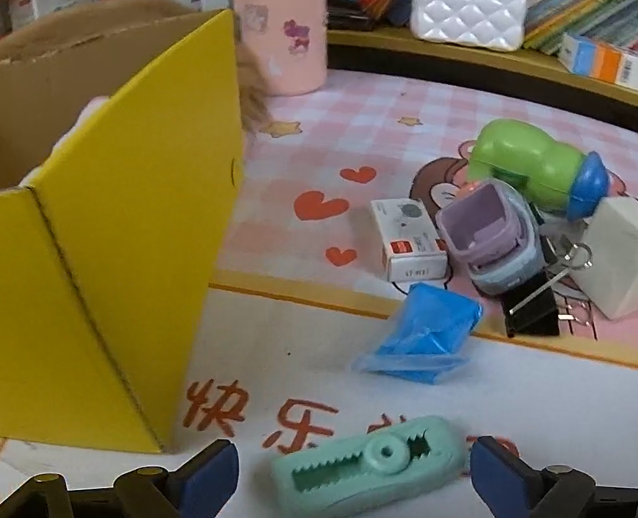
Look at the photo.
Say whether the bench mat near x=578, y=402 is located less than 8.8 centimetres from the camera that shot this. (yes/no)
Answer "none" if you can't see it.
no
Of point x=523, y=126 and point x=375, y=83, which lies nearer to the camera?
point x=523, y=126
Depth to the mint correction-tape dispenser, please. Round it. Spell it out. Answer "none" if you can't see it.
fourteen centimetres
